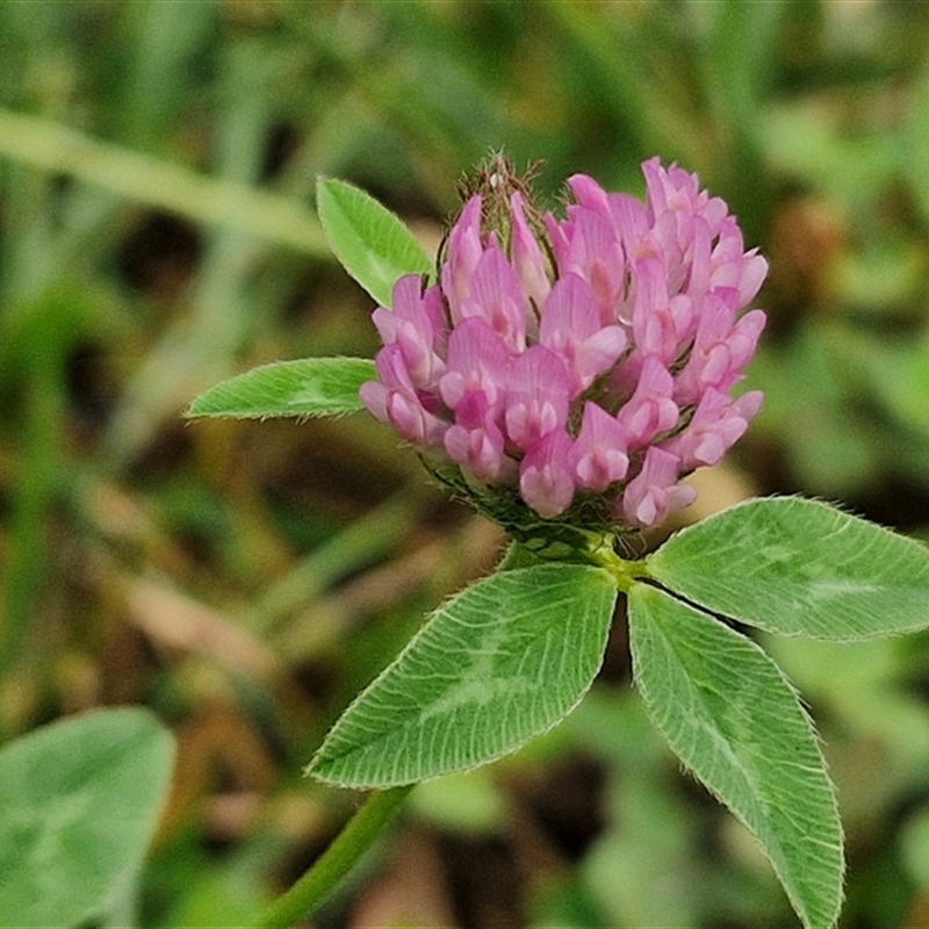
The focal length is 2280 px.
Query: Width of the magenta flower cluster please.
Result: Approx. 0.027 m.
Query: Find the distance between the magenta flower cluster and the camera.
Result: Approx. 0.150 m.
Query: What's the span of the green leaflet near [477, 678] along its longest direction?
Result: Approx. 0.023 m.
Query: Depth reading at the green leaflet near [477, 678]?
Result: Approx. 0.150 m.
